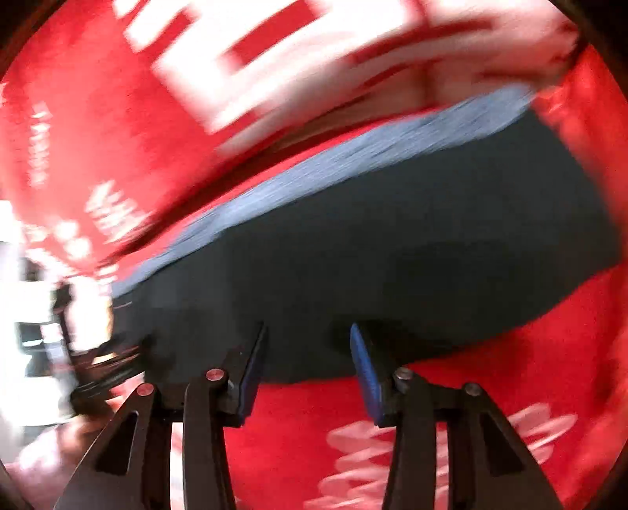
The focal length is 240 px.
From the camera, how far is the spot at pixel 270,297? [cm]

~20.6 cm.

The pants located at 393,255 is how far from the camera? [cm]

~16.1 cm.

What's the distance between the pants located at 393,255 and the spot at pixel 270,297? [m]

~0.108 m.

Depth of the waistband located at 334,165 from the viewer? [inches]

~7.3 in.

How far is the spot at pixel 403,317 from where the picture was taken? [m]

~0.153 m.

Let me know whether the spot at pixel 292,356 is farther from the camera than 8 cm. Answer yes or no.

Yes.

